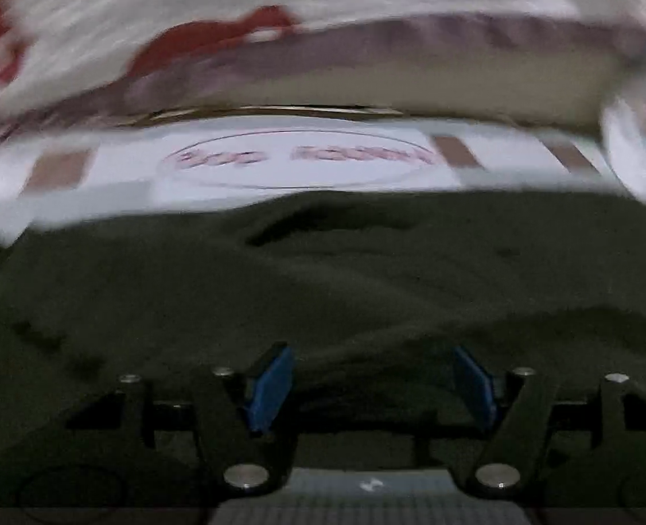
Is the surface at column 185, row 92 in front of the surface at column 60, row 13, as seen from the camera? No
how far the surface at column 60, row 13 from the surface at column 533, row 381 44.8 cm
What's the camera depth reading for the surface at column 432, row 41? 40.6 cm.
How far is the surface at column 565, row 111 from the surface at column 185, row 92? 48.6 cm or so.
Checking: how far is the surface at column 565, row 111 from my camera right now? Around 49.7 cm.
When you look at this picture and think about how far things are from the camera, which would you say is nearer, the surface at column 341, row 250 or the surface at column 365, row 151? The surface at column 341, row 250, by the look of it.
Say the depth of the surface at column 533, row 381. It's 8.5 cm away.
